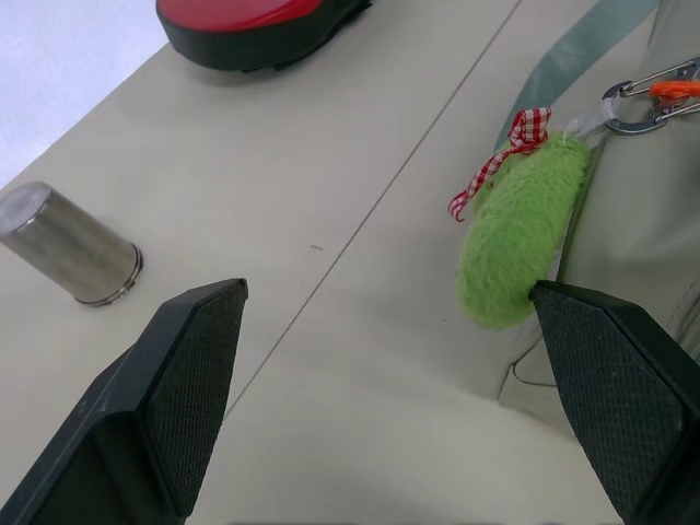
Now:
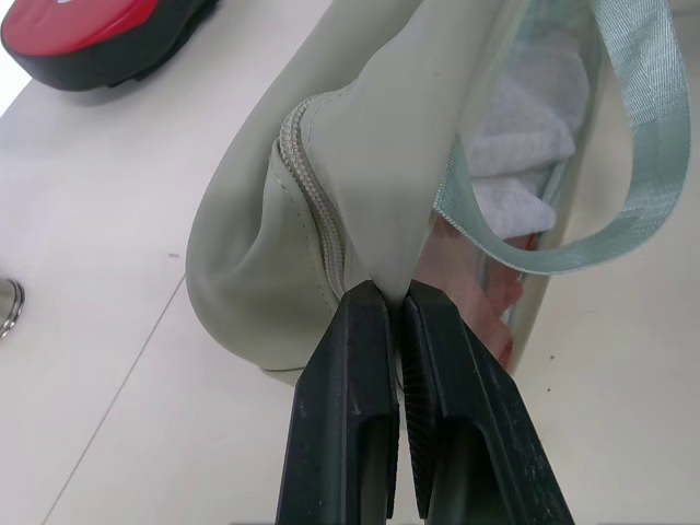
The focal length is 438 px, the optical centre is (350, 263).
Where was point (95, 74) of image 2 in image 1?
[244, 56]
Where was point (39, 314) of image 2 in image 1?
[159, 284]
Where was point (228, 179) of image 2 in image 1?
[665, 177]
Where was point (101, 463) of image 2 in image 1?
[229, 454]
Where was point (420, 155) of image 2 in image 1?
out of view
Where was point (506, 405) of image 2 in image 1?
on the gripper
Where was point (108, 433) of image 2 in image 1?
[238, 424]
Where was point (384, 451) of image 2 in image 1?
on the gripper
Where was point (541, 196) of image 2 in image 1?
out of view
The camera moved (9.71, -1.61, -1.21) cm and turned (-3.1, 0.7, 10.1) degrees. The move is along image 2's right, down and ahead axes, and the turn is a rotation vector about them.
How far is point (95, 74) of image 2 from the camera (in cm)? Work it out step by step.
In image 1: (244, 56)
Lens distortion: small
Without the rotation = (244, 56) rotated by (3.1, -0.7, -10.1) degrees = (198, 49)
Disparity in x = 198 - 95 = 103 px
Pixels from centre = 198 - 350 = -152 px
Depth = (focal length * move right - pixels from centre * move ahead) / disparity = (438 * 9.71 - (-152) * (-1.21)) / 103 = (4252.98 - 183.92) / 103 = 4069.06 / 103 = 39.5 cm
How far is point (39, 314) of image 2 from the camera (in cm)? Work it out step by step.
In image 1: (159, 284)
Lens distortion: small
Without the rotation = (159, 284) rotated by (3.1, -0.7, -10.1) degrees = (158, 294)
Disparity in x = 158 - 39 = 119 px
Pixels from centre = 158 - 350 = -192 px
Depth = (focal length * move right - pixels from centre * move ahead) / disparity = (438 * 9.71 - (-192) * (-1.21)) / 119 = (4252.98 - 232.32) / 119 = 4020.66 / 119 = 33.8 cm
